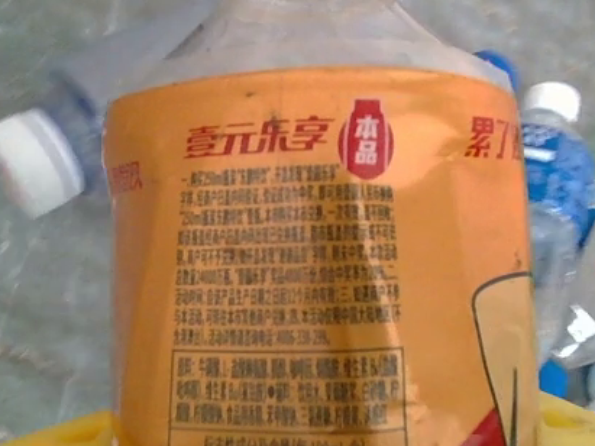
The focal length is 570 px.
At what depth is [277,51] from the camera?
0.206 feet

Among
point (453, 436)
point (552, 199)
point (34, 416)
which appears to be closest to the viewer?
point (453, 436)

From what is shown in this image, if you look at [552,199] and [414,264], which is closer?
[414,264]

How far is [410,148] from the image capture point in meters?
0.060

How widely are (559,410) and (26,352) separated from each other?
184 mm

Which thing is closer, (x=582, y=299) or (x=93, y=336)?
(x=93, y=336)

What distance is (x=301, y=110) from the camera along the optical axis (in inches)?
2.33

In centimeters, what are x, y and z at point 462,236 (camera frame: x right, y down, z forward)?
(1.8, 0.1, 6.2)

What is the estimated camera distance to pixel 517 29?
14.64 inches

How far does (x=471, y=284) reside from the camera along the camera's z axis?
61 millimetres

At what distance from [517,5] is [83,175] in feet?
1.040

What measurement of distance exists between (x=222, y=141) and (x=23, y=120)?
0.143 metres

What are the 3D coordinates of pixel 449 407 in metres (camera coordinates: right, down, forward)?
(0.016, 0.019, 0.058)

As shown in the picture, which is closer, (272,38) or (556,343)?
(272,38)

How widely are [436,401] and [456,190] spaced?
2.2 centimetres

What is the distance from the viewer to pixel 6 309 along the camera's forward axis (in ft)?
0.670

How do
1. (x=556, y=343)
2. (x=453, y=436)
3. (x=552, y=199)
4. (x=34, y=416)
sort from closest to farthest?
(x=453, y=436), (x=34, y=416), (x=552, y=199), (x=556, y=343)

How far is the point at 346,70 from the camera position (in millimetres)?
60

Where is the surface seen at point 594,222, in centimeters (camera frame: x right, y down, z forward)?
(16.9, 0.0, 31.6)

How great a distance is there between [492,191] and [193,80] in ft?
0.119

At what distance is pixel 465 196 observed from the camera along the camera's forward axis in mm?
62

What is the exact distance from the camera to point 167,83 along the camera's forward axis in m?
0.064
